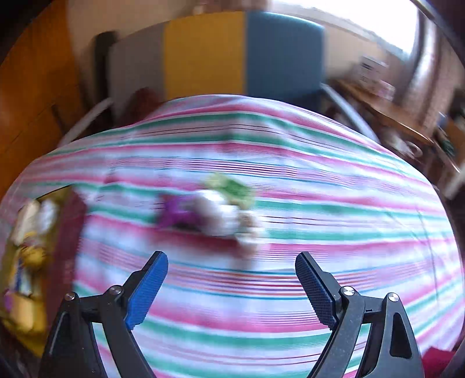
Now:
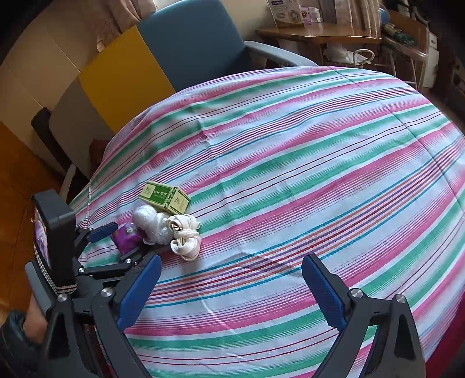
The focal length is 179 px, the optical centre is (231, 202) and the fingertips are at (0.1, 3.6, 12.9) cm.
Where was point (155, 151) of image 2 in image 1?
[229, 139]
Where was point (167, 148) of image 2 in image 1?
[242, 142]
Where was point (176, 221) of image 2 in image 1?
[250, 218]
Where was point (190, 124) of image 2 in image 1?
[273, 135]
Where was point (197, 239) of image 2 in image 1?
[260, 241]
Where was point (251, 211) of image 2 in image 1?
[312, 238]
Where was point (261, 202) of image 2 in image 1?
[321, 235]
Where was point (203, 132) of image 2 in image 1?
[282, 149]
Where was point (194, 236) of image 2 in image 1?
[260, 238]
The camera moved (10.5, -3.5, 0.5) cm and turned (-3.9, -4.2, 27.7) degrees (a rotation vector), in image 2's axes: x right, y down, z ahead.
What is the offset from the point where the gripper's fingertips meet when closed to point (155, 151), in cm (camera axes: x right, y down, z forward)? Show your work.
In image 1: (229, 139)
Lens distortion: too large to triangulate
Estimated depth ~ 30.4 cm
Right of the camera ~ -14.2 cm
Down from the camera ~ -9.5 cm
Offset = (right, down, depth) - fingertips = (-14.2, -9.5, 30.4) - (0.1, 3.6, 12.9) = (-14.3, -13.1, 17.5) cm
Between the fingers? no
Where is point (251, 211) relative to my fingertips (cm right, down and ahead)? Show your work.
In image 1: (312, 238)
Lens distortion: too large to triangulate
Estimated depth ~ 20.6 cm
Right of the camera = (x - centre x) * depth / focal length = (251 - 231) * 20.6 / 179 = 2.3 cm
Down from the camera = (y - centre y) * depth / focal length = (211 - 202) * 20.6 / 179 = 1.0 cm
Offset = (right, down, depth) - fingertips = (2.3, 1.0, 20.6) - (0.1, 3.6, 12.9) = (2.2, -2.6, 7.7) cm
Between the fingers? no
